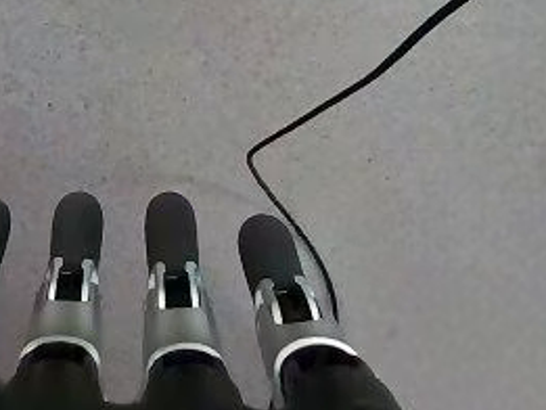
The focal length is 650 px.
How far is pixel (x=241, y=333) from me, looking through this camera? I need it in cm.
78.6

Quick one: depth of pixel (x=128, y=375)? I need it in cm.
77.2

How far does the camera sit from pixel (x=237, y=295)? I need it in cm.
76.5

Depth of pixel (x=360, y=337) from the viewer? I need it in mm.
809

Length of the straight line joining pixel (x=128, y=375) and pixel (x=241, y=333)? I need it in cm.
13.5

